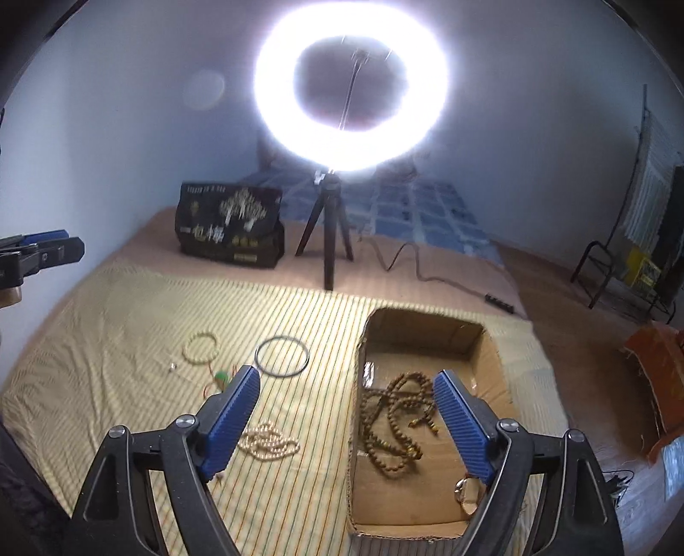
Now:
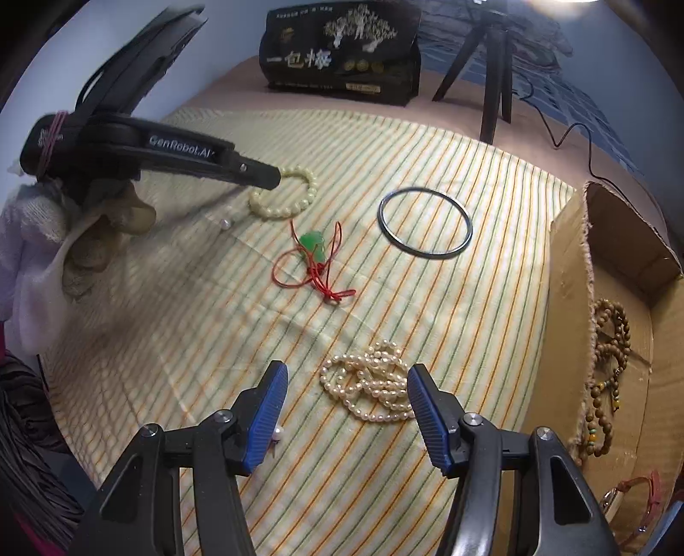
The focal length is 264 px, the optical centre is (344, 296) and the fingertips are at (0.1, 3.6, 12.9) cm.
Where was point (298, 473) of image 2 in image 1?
[235, 493]
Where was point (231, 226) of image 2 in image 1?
[175, 368]
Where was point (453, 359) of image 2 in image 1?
[302, 425]
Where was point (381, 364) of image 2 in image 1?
[264, 432]
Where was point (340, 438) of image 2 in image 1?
[252, 471]
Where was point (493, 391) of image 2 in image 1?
[329, 437]
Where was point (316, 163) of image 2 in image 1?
[218, 325]
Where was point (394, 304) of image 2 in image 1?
[267, 404]
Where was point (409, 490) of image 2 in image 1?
[296, 493]
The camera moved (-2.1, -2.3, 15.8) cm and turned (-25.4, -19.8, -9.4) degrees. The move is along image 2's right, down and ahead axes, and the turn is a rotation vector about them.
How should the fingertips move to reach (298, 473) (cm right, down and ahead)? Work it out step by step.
In image 1: (235, 493)
Lens distortion: too large to triangulate
Depth by eye ≈ 11.8 cm
Right of the camera ≈ -2.5 cm
Down from the camera ≈ 9.6 cm
Offset = (right, down, depth) - fingertips = (-2.5, 9.6, 11.8) - (0.1, 3.6, 12.9) = (-2.6, 6.0, -1.1) cm
Between the fingers? no
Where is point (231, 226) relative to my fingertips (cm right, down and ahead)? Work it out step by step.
In image 1: (175, 368)
Lens distortion: too large to triangulate
Depth by eye ≈ 18.9 cm
Right of the camera ≈ -8.8 cm
Down from the camera ≈ -5.5 cm
Offset = (right, down, depth) - fingertips = (-8.8, -5.5, 18.9) - (0.1, 3.6, 12.9) = (-8.9, -9.1, 6.0) cm
Between the fingers? no
